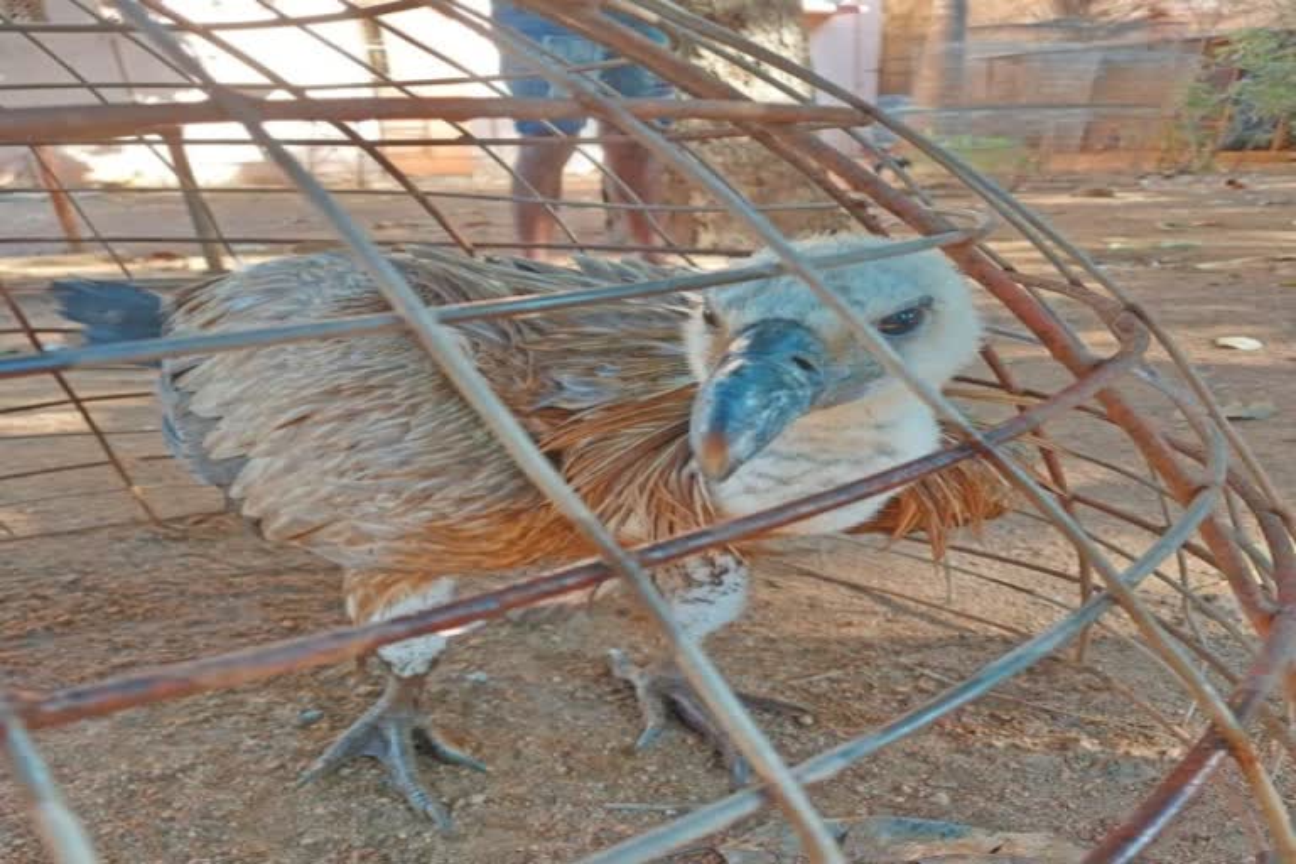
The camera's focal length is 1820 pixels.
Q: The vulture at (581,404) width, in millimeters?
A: 405 mm
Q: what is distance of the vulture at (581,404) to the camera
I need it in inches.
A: 51.5 in
